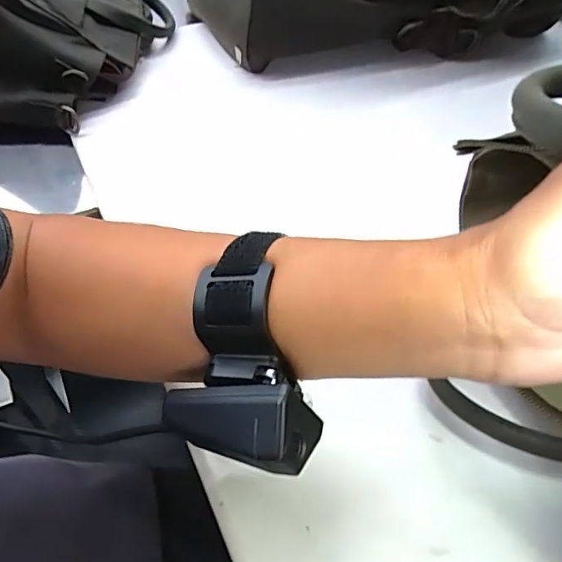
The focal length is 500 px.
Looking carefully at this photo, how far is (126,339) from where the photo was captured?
0.784 feet

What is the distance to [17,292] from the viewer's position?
251 millimetres

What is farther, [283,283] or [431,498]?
[431,498]

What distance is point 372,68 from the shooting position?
56.1 cm

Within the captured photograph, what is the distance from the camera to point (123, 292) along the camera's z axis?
233 mm

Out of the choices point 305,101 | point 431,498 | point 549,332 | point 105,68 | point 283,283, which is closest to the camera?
point 549,332

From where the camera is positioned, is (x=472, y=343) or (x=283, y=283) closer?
(x=472, y=343)

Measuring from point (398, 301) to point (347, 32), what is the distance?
440mm

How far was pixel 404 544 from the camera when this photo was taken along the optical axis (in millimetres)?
265

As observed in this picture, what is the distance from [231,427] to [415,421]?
0.456 feet

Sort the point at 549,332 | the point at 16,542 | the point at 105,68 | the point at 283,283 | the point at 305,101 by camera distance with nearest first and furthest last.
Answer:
the point at 549,332 < the point at 283,283 < the point at 16,542 < the point at 105,68 < the point at 305,101

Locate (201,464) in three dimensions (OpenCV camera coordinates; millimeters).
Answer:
(-47, 108, 289)

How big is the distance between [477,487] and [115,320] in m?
0.215

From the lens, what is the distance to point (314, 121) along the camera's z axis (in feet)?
1.813

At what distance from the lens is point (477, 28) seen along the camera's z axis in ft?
1.826

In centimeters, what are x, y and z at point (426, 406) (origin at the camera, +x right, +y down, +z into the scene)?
(8.5, 7.5, 31.0)

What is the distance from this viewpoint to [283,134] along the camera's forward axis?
0.564 metres

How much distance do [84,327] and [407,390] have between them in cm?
19.1

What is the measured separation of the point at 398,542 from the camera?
0.266 metres

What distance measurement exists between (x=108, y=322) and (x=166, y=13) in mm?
500

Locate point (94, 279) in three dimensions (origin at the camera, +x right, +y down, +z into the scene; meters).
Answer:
(-0.092, 0.000, 0.240)

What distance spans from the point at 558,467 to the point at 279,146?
1.330 ft

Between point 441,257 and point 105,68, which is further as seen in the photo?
point 105,68
